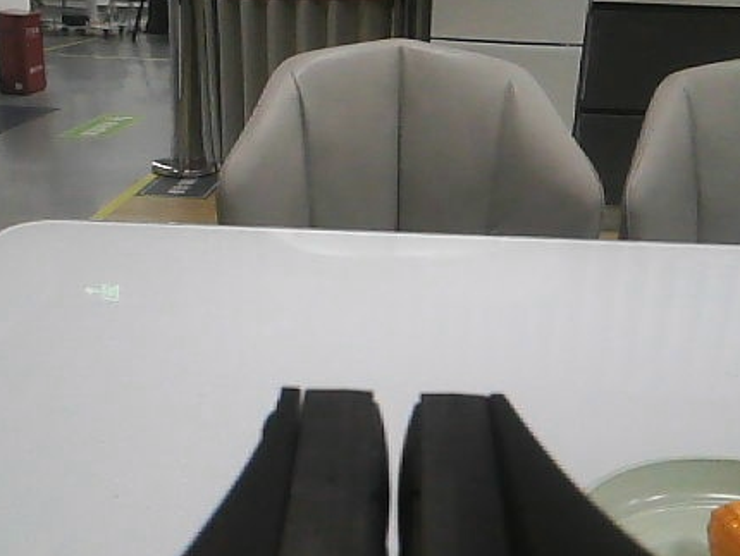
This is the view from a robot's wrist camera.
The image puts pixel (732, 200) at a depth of 45 inches.
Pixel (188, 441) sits 20 inches from the camera.
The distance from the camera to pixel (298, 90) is 43 inches.
